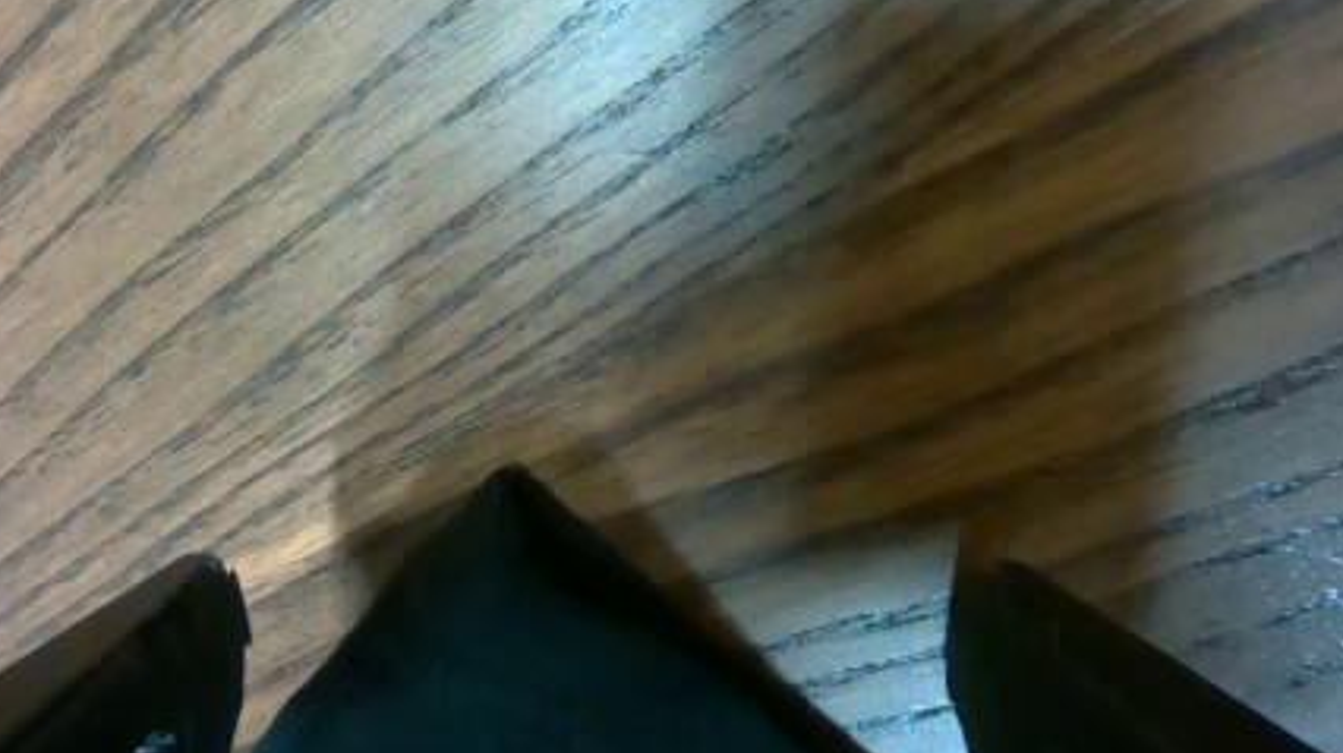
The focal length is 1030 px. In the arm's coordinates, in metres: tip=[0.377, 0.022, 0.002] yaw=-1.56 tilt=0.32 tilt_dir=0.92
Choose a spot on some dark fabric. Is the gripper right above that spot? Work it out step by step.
Dark fabric: pixel (524, 685)
Spot straight below the gripper: (625, 547)
Gap right in the image ≈ -0.010 m
Gap up in the image ≈ -0.017 m
Image right, in the arm's axes = (cos(yaw), sin(yaw)) = (cos(-1.56), sin(-1.56)) = (0.011, -1.000)
Image up, in the arm's axes = (-sin(yaw), cos(yaw)) = (1.000, 0.011)
Move = gap right × image right + gap up × image up = -0.010 × (0.011, -1.000) + (-0.017) × (1.000, 0.011) = (-0.017, 0.010) m
New position = tip + move = (0.377, 0.022) + (-0.017, 0.010) = (0.360, 0.032) m
Distance to move = √((-0.017)² + 0.010²) = 0.01972 m
Lined up (within 0.02 m)? 0.01972 < 0.02, so yes
